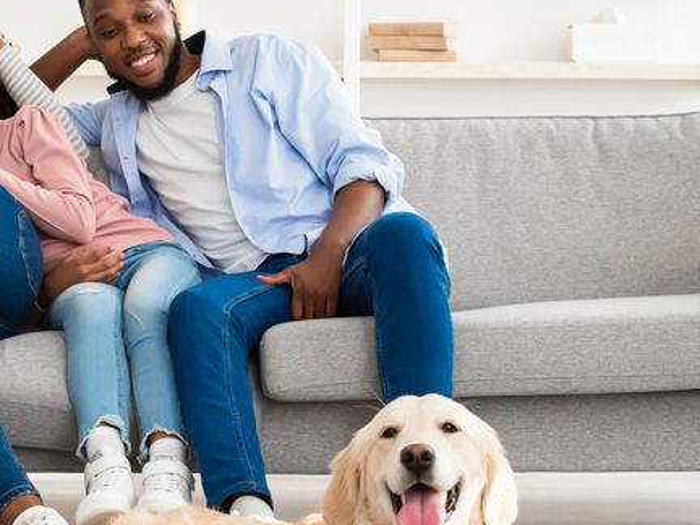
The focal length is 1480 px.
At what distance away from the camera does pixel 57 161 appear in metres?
2.55

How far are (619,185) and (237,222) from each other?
792 mm

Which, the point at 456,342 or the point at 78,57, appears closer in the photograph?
the point at 456,342

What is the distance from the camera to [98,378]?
7.19ft

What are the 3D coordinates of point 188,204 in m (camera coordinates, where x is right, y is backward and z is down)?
(-0.29, -2.65, -0.10)

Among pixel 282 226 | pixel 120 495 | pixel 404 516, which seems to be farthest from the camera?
pixel 282 226

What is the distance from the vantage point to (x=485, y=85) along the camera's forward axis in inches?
195

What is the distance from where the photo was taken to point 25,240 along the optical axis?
91.6 inches

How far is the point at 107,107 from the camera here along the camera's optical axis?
2.80 m

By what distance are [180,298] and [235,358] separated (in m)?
0.13

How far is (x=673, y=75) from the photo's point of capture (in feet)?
15.5

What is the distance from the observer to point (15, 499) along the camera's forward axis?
2.03 metres

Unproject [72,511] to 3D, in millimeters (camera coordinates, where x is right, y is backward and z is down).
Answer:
(-511, -2682, 458)

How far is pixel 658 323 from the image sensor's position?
7.86 feet

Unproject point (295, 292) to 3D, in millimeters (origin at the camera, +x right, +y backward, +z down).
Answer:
(-87, -2382, 48)

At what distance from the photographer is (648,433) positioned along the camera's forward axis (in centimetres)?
242

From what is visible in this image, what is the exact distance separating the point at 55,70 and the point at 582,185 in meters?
1.05

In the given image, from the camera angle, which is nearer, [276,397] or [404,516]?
[404,516]

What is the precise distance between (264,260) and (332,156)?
0.22 meters

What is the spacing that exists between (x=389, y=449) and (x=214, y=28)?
11.6ft

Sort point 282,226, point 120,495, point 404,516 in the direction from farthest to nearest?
point 282,226 → point 120,495 → point 404,516

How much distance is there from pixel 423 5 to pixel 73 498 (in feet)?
8.50

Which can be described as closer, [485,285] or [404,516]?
[404,516]
